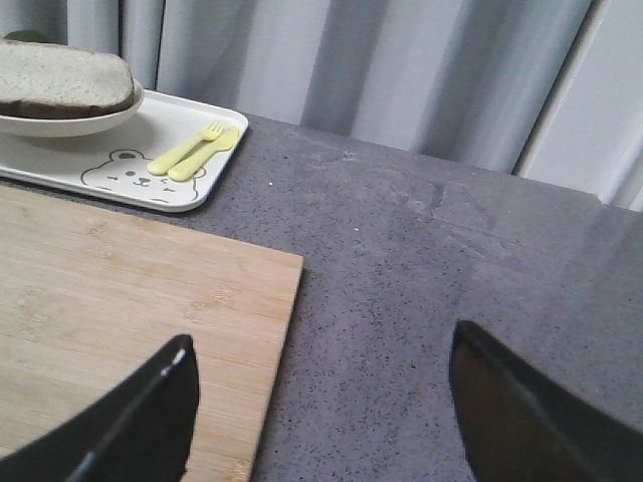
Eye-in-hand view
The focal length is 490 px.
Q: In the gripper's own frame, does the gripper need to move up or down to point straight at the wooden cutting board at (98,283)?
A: down
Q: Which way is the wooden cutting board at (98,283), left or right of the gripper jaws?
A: left
